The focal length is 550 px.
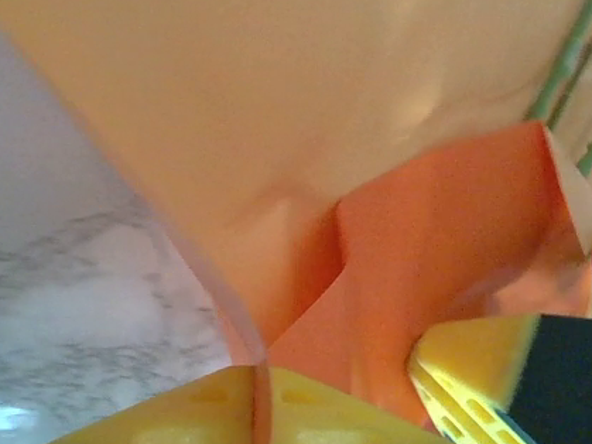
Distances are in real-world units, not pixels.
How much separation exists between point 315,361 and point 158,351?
55mm

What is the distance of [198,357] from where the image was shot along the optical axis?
0.137 meters

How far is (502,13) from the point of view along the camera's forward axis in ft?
0.627

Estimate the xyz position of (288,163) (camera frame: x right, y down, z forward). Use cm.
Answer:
(-0.2, -1.5, 14.0)

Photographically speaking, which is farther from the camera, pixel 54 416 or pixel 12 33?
pixel 54 416

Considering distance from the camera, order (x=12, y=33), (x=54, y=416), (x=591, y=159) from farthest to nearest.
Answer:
1. (x=591, y=159)
2. (x=54, y=416)
3. (x=12, y=33)

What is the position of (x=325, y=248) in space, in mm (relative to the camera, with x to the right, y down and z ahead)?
(8, 8, 160)

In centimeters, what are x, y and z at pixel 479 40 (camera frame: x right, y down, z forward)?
(6.0, -5.9, 18.6)

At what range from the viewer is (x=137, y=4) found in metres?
0.098

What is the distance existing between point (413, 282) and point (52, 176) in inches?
5.23

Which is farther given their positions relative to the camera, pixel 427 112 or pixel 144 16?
pixel 427 112

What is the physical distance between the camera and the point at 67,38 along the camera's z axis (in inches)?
3.56

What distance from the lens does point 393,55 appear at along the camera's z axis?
6.16 inches

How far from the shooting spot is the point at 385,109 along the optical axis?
16.1cm

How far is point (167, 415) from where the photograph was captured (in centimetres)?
7.2

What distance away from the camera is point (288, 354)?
15.6 cm

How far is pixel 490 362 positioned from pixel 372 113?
88 mm

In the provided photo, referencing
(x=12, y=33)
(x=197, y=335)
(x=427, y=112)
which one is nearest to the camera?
(x=12, y=33)

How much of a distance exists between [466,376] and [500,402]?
0.53 inches

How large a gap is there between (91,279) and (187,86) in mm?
43

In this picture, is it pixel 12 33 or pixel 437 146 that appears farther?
pixel 437 146

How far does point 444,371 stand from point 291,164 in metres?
0.094

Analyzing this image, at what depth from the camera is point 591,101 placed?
276 mm
